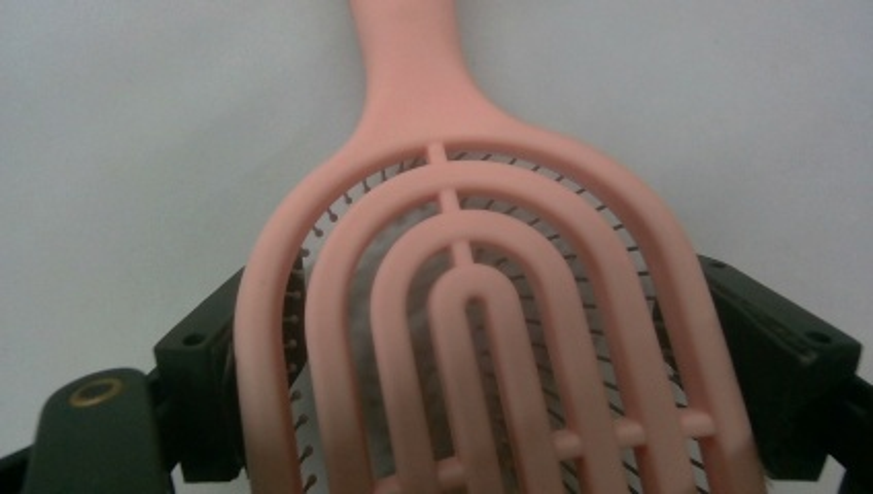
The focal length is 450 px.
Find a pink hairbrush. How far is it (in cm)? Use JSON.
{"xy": [571, 416], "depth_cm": 6.1}
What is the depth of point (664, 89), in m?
0.113
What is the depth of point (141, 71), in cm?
11.2
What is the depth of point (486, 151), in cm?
7.5
